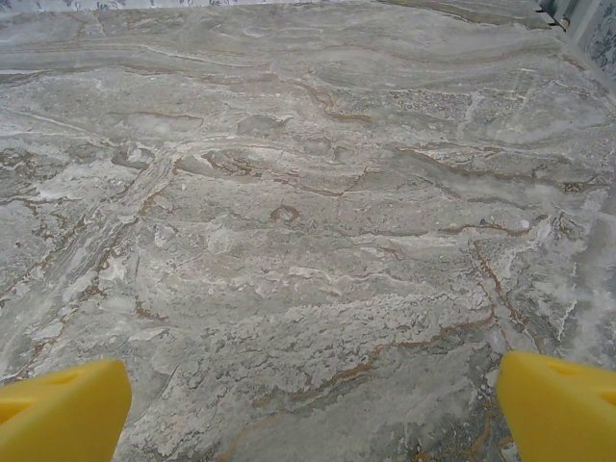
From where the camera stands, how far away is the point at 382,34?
1.044 feet

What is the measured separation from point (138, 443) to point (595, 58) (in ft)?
1.60

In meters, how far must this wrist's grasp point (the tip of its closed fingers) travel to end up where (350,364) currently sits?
0.06

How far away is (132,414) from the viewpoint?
14.0cm

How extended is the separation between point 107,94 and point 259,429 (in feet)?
0.82

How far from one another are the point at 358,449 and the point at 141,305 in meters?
0.11

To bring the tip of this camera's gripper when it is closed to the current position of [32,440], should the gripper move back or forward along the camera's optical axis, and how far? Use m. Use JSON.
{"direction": "back", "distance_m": 0.030}

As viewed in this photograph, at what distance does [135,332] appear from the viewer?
0.16 meters

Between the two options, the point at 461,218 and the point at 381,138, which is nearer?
the point at 461,218

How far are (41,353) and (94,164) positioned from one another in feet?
0.38

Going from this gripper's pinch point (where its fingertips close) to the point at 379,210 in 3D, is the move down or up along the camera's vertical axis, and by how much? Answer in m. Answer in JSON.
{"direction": "up", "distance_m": 0.047}

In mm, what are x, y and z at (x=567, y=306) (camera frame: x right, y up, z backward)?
(114, -33, -164)

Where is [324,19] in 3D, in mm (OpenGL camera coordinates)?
(14, 191, -336)

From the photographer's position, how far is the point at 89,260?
0.595 feet

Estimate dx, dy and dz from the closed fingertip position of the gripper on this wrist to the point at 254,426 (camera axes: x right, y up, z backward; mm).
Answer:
(-21, -36, -43)

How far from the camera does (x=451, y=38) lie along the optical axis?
1.028 ft

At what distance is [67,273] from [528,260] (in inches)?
8.66

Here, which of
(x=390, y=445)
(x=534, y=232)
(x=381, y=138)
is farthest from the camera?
(x=381, y=138)

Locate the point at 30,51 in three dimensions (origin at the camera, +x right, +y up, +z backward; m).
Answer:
(-0.230, 0.148, -0.307)

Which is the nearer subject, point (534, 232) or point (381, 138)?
point (534, 232)

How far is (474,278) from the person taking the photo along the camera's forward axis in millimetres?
173

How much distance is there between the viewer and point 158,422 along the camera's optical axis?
13.8cm

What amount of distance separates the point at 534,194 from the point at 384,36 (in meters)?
0.19

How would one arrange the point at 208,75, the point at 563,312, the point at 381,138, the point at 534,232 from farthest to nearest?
1. the point at 208,75
2. the point at 381,138
3. the point at 534,232
4. the point at 563,312

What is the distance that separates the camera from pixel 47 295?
0.17m

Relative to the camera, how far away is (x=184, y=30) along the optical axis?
0.33 m

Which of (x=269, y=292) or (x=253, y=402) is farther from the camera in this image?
(x=269, y=292)
